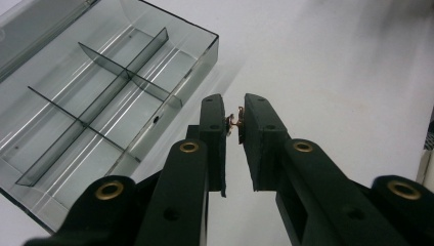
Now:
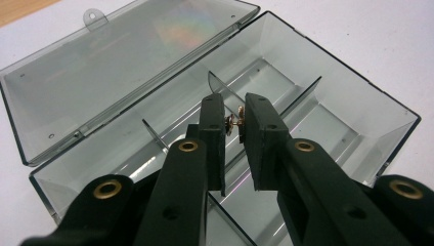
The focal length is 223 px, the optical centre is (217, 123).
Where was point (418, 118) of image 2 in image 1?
[216, 36]
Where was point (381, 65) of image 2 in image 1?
[229, 12]
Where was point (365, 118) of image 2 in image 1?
[202, 49]
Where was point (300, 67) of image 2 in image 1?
[152, 24]
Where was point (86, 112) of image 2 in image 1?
out of view
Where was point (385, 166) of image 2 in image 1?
[190, 71]
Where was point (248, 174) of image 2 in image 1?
[124, 111]
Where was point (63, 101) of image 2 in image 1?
out of view
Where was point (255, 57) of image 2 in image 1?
[126, 27]
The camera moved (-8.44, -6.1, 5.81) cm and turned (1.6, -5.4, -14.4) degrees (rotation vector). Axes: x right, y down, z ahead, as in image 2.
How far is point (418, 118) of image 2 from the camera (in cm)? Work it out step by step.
Match in image 1: (216, 36)
Lens distortion: small
With the camera's turn undone = (216, 36) rotated by (-1.6, 5.4, 14.4) degrees = (258, 47)
Shift in x = 258 − 418 = -160 px
Pixels from centre = 258 − 217 = 41 px
Depth = (focal length × move right − pixels from centre × move ahead) / shift = (223 × (-8.44) − 41 × 5.81) / (-160) = (-1882.12 − 238.21) / (-160) = -2120.33 / (-160) = 13.3 cm
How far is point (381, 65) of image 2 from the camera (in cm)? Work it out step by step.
Match in image 1: (229, 12)
Lens distortion: small
With the camera's turn undone = (229, 12) rotated by (-1.6, 5.4, 14.4) degrees = (276, 27)
Shift in x = 276 − 381 = -105 px
Pixels from centre = 276 − 217 = 59 px
Depth = (focal length × move right − pixels from centre × move ahead) / shift = (223 × (-8.44) − 59 × 5.81) / (-105) = (-1882.12 − 342.79) / (-105) = -2224.91 / (-105) = 21.2 cm
